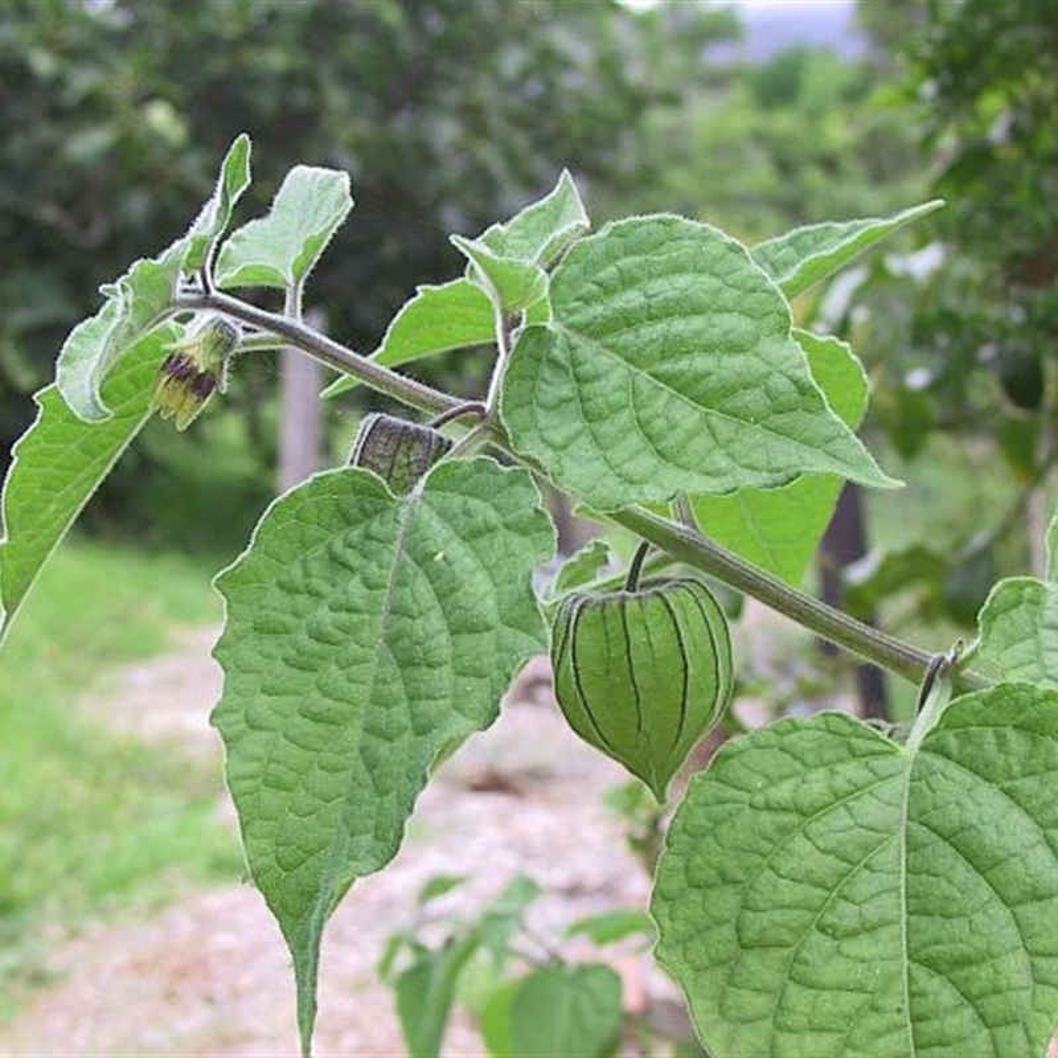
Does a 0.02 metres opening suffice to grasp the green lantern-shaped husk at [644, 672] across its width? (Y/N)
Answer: N
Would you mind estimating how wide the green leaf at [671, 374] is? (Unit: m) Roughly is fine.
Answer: 0.05 metres
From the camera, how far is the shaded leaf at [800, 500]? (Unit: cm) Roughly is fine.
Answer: 56 centimetres
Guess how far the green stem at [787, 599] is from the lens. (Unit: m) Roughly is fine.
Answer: 0.46 metres
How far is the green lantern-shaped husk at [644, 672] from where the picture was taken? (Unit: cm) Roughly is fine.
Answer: 47 centimetres
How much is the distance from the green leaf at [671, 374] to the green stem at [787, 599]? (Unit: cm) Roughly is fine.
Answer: 6 centimetres
